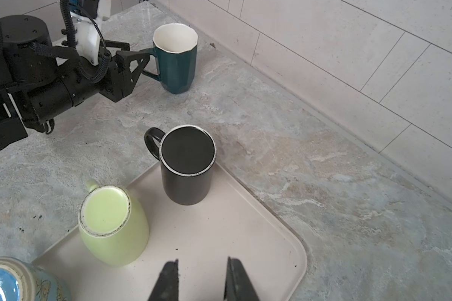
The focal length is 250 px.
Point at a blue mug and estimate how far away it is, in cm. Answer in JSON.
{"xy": [2, 298], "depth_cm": 23.1}
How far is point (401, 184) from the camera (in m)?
0.460
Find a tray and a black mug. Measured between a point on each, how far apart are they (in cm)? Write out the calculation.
Tray: pixel (213, 229), depth ≈ 38.9 cm
Black mug: pixel (183, 149), depth ≈ 35.4 cm
Difference across the image ≈ 12.5 cm
Depth difference = 38.9 - 35.4 = 3.5 cm
Straight-line distance = sqrt(difference across the image^2 + depth difference^2) = sqrt(12.5^2 + 3.5^2) = 13.0 cm
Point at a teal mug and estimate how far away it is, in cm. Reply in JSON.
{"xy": [173, 41], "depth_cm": 51.2}
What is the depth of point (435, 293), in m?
0.363
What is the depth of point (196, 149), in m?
0.356
